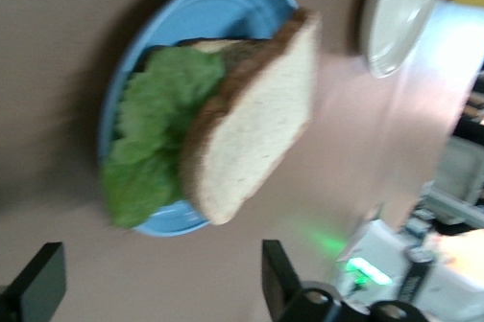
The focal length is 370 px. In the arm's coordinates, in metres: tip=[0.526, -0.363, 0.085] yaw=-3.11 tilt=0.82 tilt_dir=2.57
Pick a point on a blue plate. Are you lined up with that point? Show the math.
Blue plate: pixel (213, 8)
Spot straight below the gripper: (69, 159)
Gap right in the image ≈ 0.114 m
Gap up in the image ≈ 0.073 m
Image right, in the arm's axes = (cos(yaw), sin(yaw)) = (cos(-3.11), sin(-3.11)) = (-1.000, -0.032)
Image up, in the arm's axes = (-sin(yaw), cos(yaw)) = (0.032, -1.000)
Move = gap right × image right + gap up × image up = 0.114 × (-1.000, -0.032) + 0.073 × (0.032, -1.000) = (-0.112, -0.077) m
New position = tip + move = (0.526, -0.363) + (-0.112, -0.077) = (0.414, -0.440) m
Length of the move = √((-0.112)² + (-0.077)²) = 0.136 m
Lined up (within 0.02 m)? 0.136 ≥ 0.02, so no
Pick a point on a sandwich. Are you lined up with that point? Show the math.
Sandwich: pixel (256, 127)
Spot straight below the gripper: (69, 159)
Gap right in the image ≈ 0.099 m
Gap up in the image ≈ 0.010 m
Image right, in the arm's axes = (cos(yaw), sin(yaw)) = (cos(-3.11), sin(-3.11)) = (-1.000, -0.032)
Image up, in the arm's axes = (-sin(yaw), cos(yaw)) = (0.032, -1.000)
Move = gap right × image right + gap up × image up = 0.099 × (-1.000, -0.032) + 0.010 × (0.032, -1.000) = (-0.099, -0.013) m
New position = tip + move = (0.526, -0.363) + (-0.099, -0.013) = (0.427, -0.376) m
Length of the move = √((-0.099)² + (-0.013)²) = 0.100 m
Lined up (within 0.02 m)? 0.100 ≥ 0.02, so no
